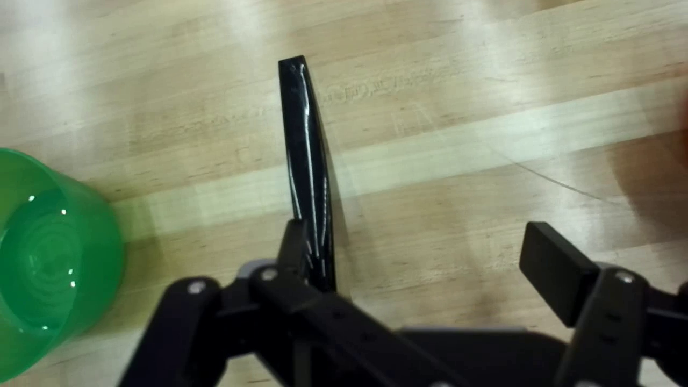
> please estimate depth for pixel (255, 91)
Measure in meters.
Pixel (255, 91) sits about 0.239 m away.
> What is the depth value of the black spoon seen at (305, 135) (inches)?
That's 8.6 in.
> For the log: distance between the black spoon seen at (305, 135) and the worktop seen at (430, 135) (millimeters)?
They're about 70 mm apart.
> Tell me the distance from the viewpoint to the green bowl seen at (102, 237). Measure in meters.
0.212 m.
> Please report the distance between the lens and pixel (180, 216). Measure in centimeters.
23.8 cm or so.
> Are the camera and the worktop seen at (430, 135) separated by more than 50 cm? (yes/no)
No
